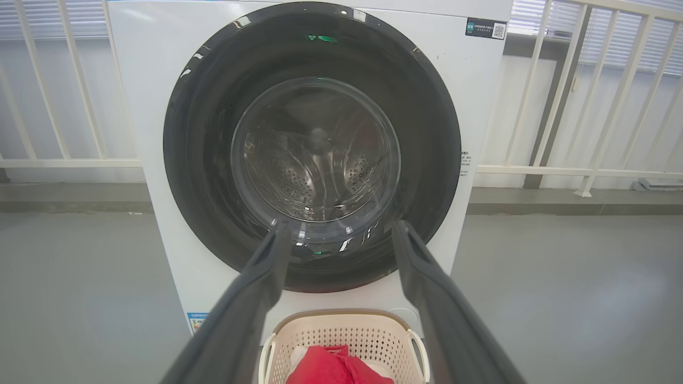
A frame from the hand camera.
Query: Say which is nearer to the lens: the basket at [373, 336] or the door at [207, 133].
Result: The door, it seems.
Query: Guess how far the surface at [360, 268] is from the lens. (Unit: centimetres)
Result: The depth is 52.0 centimeters.
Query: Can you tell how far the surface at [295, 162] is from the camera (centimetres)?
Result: The depth is 51.3 centimeters.
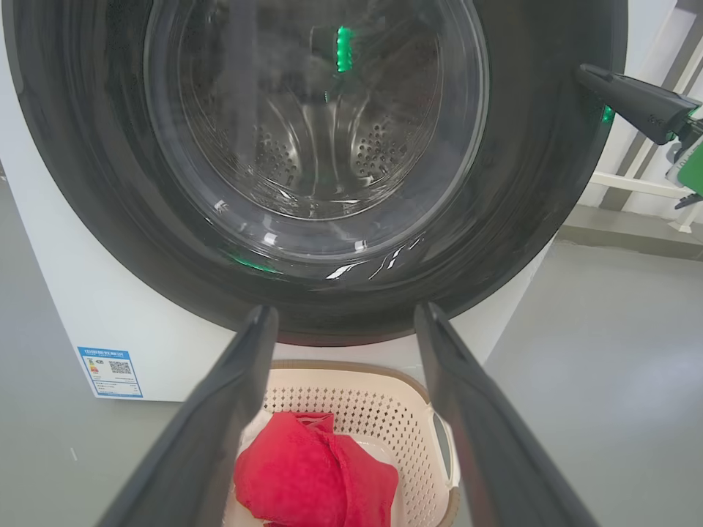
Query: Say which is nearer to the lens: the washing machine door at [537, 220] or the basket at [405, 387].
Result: The washing machine door, it seems.
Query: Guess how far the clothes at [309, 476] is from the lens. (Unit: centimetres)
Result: The depth is 41.1 centimeters.
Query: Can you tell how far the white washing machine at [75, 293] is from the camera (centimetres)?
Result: The depth is 43.1 centimeters.
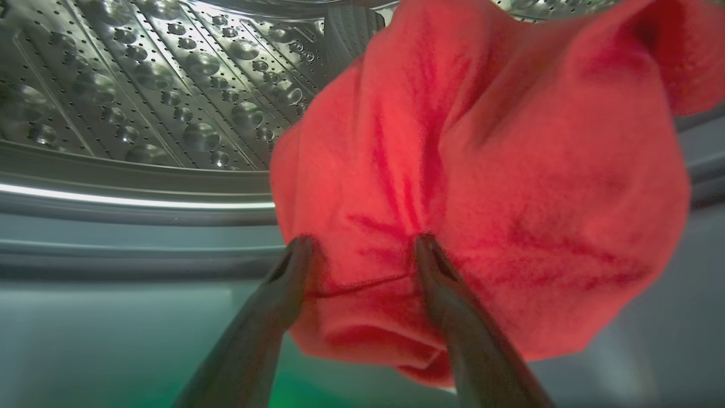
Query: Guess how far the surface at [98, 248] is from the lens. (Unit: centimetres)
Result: The depth is 9.7 centimeters.
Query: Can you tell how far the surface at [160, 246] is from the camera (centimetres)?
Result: The depth is 10.6 centimeters.
